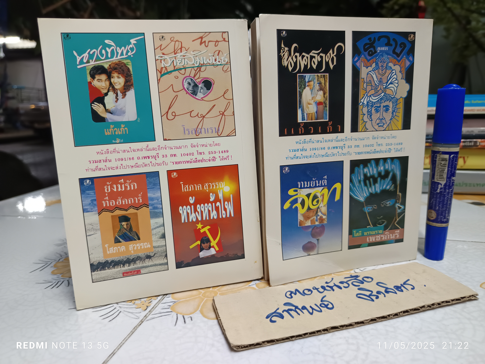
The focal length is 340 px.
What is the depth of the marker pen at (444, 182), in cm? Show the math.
Opposite edges: (452, 83), (434, 260)
Real span parallel to the image plane ≈ 14.0 cm
Span in the image = √((452 − 434)² + (260 − 83)²) = 178 px
Depth = focal length × real span / span in the image = 340 × 14.0 / 178 = 26.7 cm
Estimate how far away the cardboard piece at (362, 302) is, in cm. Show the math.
Opposite edges: (223, 332), (470, 288)
Real span parallel to the image plane ≈ 16.9 cm
Span in the image = √((470 − 223)² + (332 − 288)²) = 251 px
Depth = focal length × real span / span in the image = 340 × 16.9 / 251 = 22.9 cm
